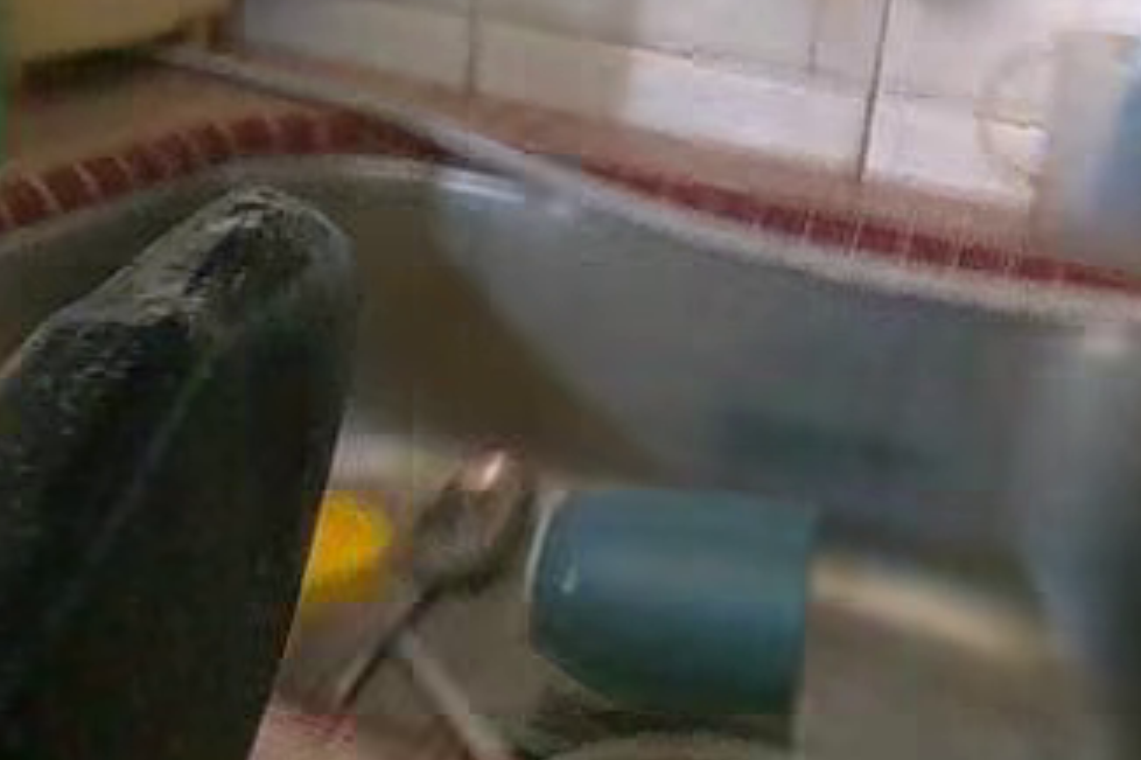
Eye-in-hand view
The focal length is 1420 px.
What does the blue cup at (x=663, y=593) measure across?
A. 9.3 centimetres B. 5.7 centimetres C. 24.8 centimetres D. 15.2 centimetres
A
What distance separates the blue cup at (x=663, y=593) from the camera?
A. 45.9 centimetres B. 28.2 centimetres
A
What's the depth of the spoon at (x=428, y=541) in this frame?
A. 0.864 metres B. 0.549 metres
B
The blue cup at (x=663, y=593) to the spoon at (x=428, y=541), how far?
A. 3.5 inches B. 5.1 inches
B
